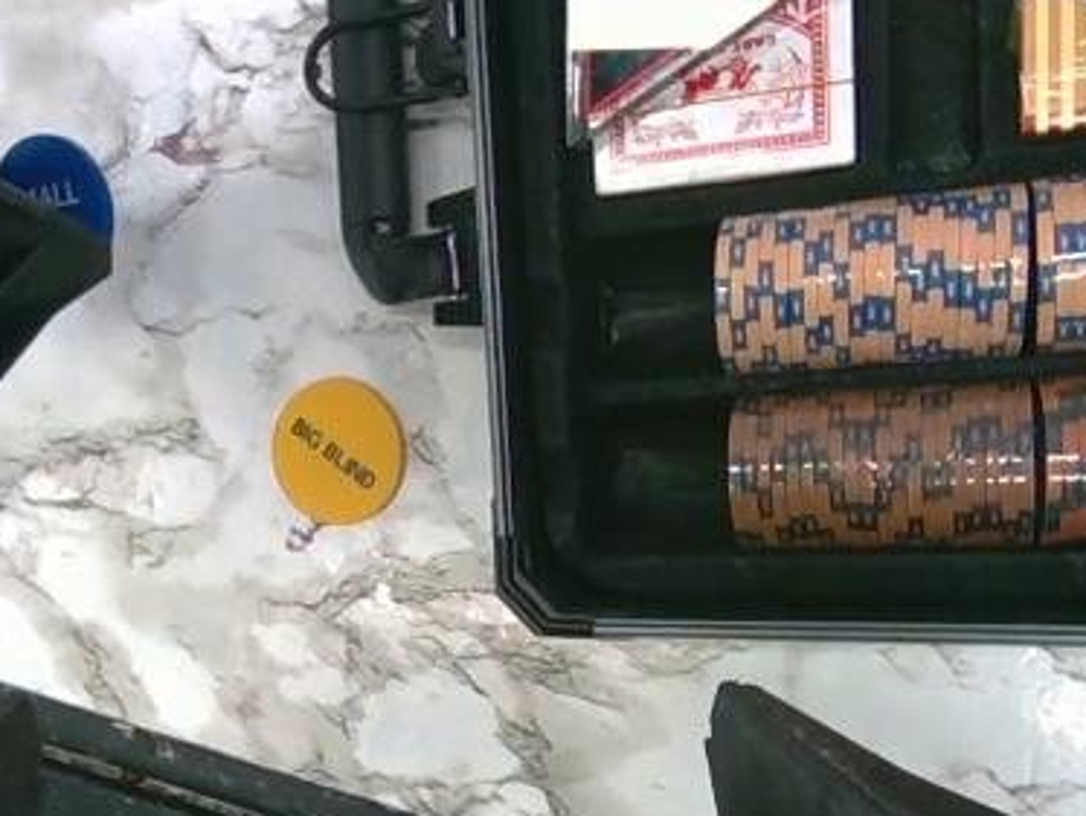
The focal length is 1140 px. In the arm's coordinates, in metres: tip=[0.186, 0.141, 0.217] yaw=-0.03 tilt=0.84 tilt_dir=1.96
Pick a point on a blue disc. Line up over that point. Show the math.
Blue disc: at (45, 164)
Where the gripper would land: (665, 559)
Gap right in the image ≈ -0.185 m
Gap up in the image ≈ 0.118 m
Image right, in the arm's axes = (cos(yaw), sin(yaw)) = (cos(-0.03), sin(-0.03)) = (1.000, -0.030)
Image up, in the arm's axes = (-sin(yaw), cos(yaw)) = (0.030, 1.000)
Move = gap right × image right + gap up × image up = -0.185 × (1.000, -0.030) + 0.118 × (0.030, 1.000) = (-0.181, 0.124) m
Goal = tip + move = (0.186, 0.141) + (-0.181, 0.124) = (0.005, 0.265) m
Distance to move = √((-0.181)² + 0.124²) = 0.219 m
Already lined up (within 0.02 m)? 0.219 ≥ 0.02, so no
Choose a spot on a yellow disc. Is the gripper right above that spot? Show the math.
Yellow disc: at (341, 451)
Where the gripper would land: (665, 559)
Gap right in the image ≈ -0.113 m
Gap up in the image ≈ 0.029 m
Image right, in the arm's axes = (cos(yaw), sin(yaw)) = (cos(-0.03), sin(-0.03)) = (1.000, -0.030)
Image up, in the arm's axes = (-sin(yaw), cos(yaw)) = (0.030, 1.000)
Move = gap right × image right + gap up × image up = -0.113 × (1.000, -0.030) + 0.029 × (0.030, 1.000) = (-0.112, 0.032) m
Goal = tip + move = (0.186, 0.141) + (-0.112, 0.032) = (0.074, 0.173) m
Distance to move = √((-0.112)² + 0.032²) = 0.116 m
Lined up (within 0.02 m)? 0.116 ≥ 0.02, so no
